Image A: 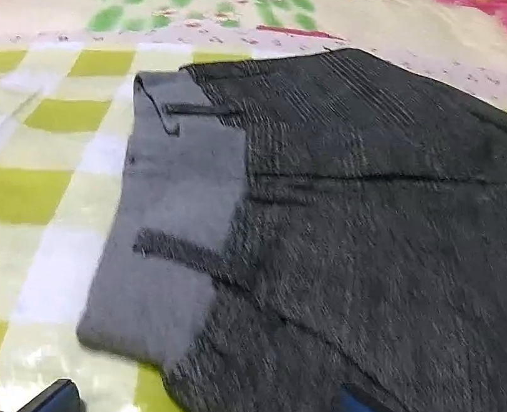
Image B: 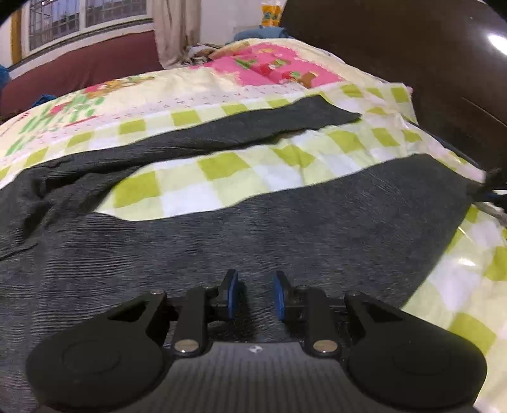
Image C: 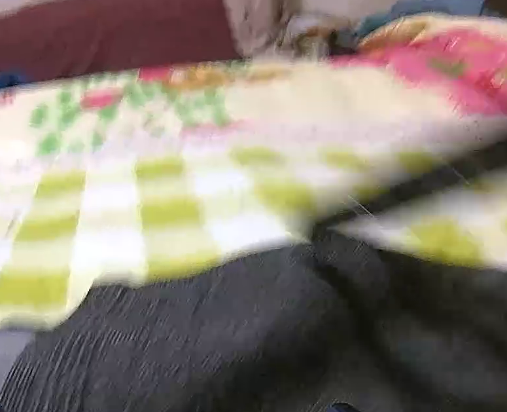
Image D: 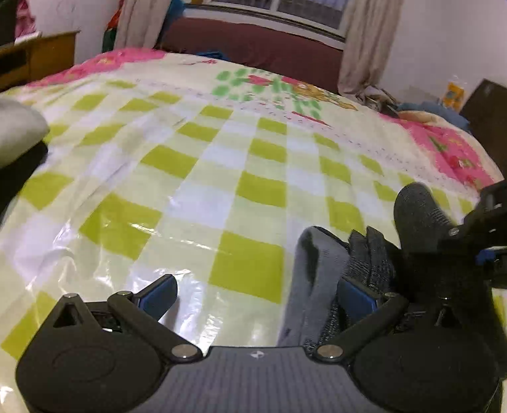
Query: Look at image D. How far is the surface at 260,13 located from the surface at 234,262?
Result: roughly 93.8 inches
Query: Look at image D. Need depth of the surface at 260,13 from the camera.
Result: roughly 68.7 inches
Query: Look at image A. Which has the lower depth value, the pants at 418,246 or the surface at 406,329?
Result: the surface at 406,329
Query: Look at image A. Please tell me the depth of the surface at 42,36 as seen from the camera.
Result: roughly 18.8 inches
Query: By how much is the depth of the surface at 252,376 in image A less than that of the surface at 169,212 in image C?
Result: 11.3 inches
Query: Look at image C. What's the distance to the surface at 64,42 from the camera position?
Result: roughly 78.8 inches
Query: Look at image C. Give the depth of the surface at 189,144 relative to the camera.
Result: roughly 24.7 inches
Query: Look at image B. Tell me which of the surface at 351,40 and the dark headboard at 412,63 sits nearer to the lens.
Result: the dark headboard at 412,63
